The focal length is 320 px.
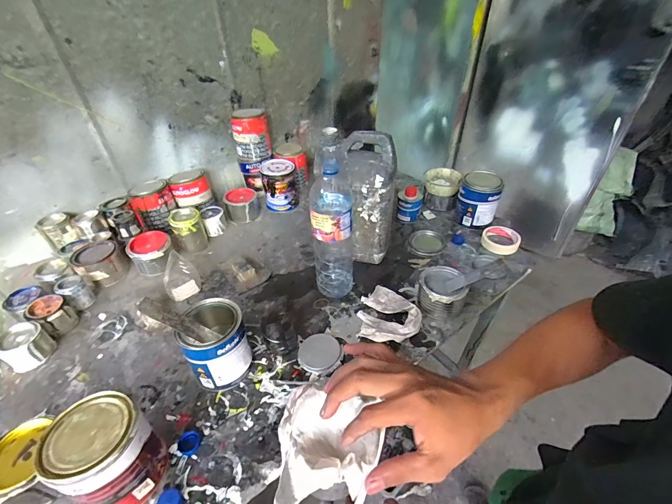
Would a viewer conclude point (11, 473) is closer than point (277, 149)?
Yes

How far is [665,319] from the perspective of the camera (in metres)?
0.315

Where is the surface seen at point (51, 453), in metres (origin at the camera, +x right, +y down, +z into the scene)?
(-0.334, 0.238, 0.378)

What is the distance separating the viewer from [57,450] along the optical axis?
380 mm

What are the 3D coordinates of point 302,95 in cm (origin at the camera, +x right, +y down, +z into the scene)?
(-12.1, -56.2, 115.3)

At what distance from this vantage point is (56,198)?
2.794 ft

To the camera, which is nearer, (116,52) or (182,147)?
(116,52)

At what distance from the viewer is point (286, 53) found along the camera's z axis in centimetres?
104.2

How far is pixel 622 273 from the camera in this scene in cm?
201.0

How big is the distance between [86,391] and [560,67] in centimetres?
201.3

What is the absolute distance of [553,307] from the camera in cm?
194.9

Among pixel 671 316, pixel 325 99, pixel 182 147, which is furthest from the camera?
pixel 325 99

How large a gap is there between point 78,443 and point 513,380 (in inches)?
19.77

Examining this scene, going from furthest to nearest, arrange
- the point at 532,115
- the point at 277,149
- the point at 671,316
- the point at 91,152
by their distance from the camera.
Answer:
the point at 532,115 > the point at 277,149 > the point at 91,152 > the point at 671,316

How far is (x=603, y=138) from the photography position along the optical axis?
144.4 cm

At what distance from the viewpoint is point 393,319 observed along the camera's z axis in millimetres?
697

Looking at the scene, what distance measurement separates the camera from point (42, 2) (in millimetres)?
667

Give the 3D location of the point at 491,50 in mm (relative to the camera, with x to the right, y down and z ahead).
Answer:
(738, -957, 1525)

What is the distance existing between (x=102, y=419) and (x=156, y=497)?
148mm

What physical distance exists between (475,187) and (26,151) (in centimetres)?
110.9

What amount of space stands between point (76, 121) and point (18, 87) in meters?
0.114

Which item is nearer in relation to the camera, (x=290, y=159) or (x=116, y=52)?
(x=116, y=52)

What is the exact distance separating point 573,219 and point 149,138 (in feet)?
6.669
